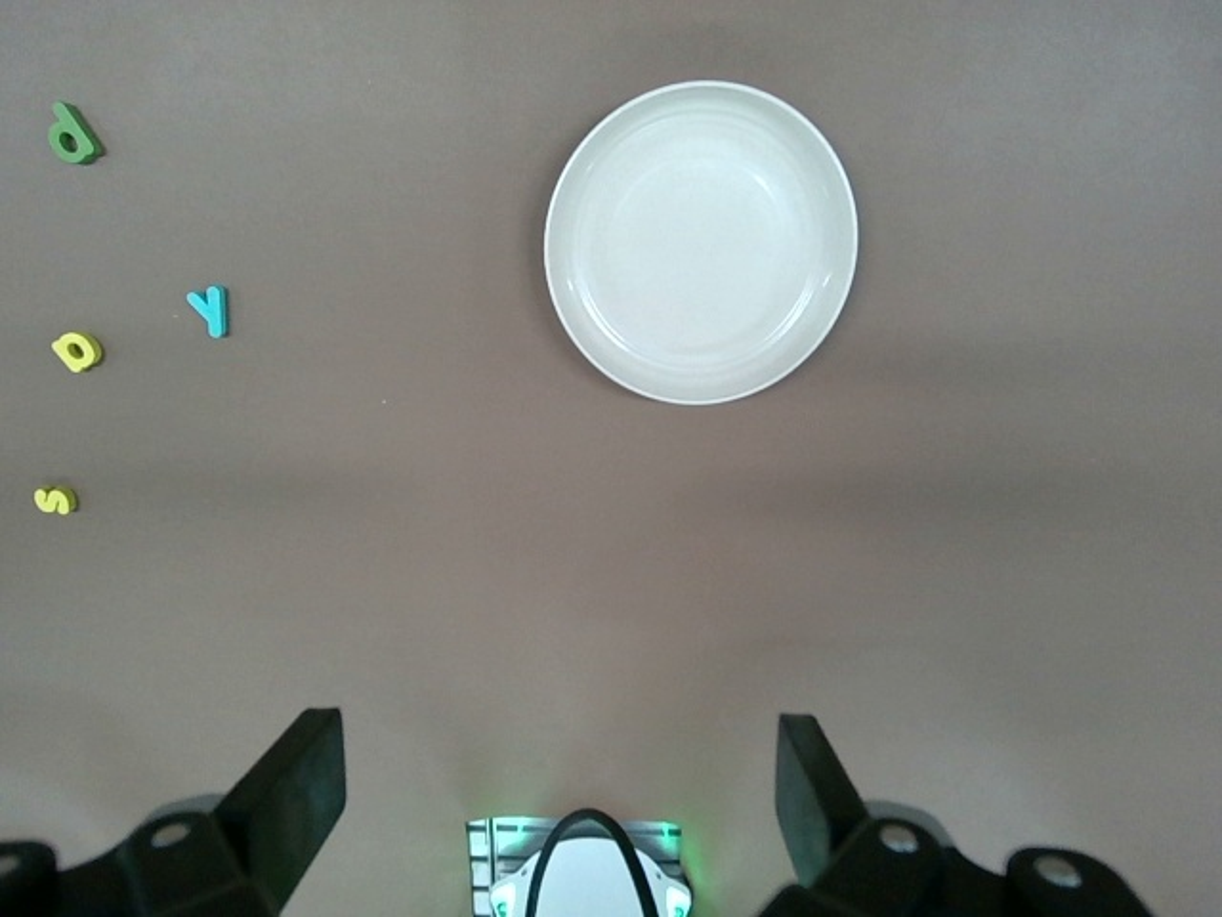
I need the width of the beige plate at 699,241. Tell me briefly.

Side to side, the width of the beige plate at 699,241 is about 19.7 cm.

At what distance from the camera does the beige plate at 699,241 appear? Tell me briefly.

The camera sees the beige plate at 699,241 at a depth of 48.2 cm.

